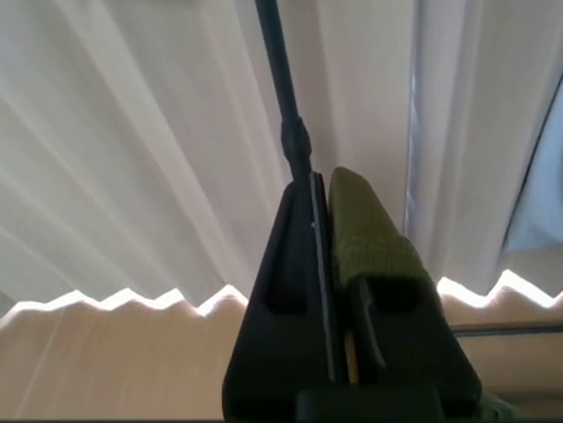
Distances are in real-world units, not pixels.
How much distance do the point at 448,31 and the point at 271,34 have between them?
0.954 feet

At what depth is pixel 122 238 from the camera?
1.091 metres

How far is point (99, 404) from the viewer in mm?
1288

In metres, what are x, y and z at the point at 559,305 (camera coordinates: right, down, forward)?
(0.766, 0.259, 1.114)

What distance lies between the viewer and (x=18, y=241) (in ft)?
3.726

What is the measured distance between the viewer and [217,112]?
744 mm

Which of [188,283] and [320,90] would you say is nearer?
[320,90]

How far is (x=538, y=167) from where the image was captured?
2.370 ft

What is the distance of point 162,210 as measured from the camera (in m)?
0.985

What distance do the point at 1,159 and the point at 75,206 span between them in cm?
18.1

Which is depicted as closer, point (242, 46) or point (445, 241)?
point (242, 46)

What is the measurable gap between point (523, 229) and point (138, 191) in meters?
0.833

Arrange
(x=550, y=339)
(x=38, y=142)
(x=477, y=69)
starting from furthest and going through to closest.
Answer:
(x=550, y=339), (x=38, y=142), (x=477, y=69)

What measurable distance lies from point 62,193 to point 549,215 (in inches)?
40.65

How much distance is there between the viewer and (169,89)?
0.704 metres

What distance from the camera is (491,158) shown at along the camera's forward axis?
729 mm

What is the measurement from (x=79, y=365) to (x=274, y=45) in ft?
4.487

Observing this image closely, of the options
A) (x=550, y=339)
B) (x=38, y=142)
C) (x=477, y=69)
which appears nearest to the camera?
(x=477, y=69)

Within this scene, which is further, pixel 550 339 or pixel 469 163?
pixel 550 339

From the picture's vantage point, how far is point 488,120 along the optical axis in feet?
2.199

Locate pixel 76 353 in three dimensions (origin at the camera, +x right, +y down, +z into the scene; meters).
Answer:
(-0.698, 0.484, 1.422)

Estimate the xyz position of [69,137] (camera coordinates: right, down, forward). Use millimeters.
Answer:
(-413, -143, 809)

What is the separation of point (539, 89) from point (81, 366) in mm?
1485
